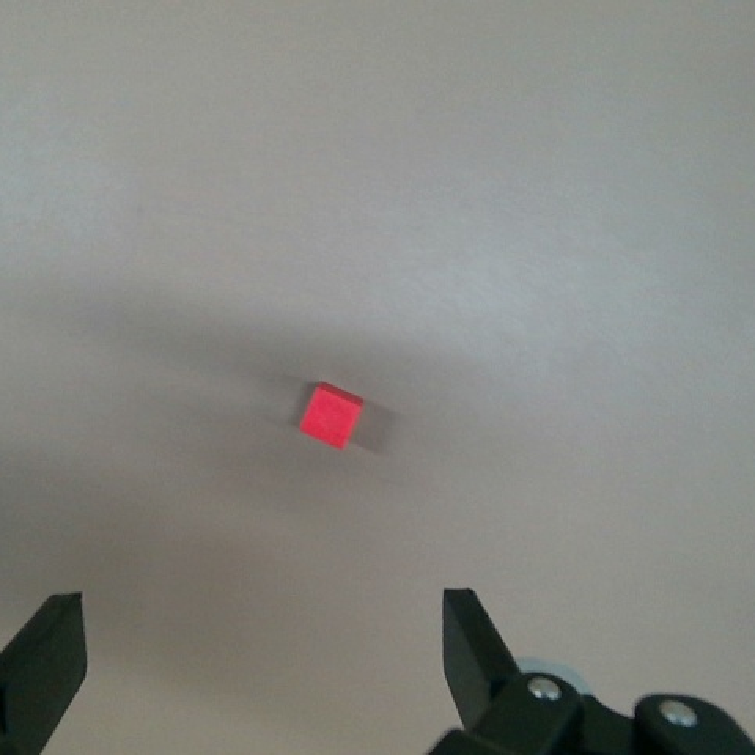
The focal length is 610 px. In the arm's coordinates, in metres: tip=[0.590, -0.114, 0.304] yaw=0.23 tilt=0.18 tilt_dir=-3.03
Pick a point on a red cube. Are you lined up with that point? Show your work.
Red cube: at (334, 409)
Going straight down, the gripper lands at: (354, 424)
Offset right in the picture ≈ -0.014 m
Offset up in the picture ≈ 0.011 m
Picture right, in the arm's axes = (cos(yaw), sin(yaw)) = (cos(0.23), sin(0.23)) = (0.974, 0.228)
Picture up, in the arm's axes = (-sin(yaw), cos(yaw)) = (-0.228, 0.974)
Move = offset right × picture right + offset up × picture up = -0.014 × (0.974, 0.228) + 0.011 × (-0.228, 0.974) = (-0.016, 0.008) m
New position = tip + move = (0.590, -0.114) + (-0.016, 0.008) = (0.574, -0.106) m
Length of the move = √((-0.016)² + 0.008²) = 0.018 m
Lined up (within 0.02 m)? 0.018 < 0.02, so yes
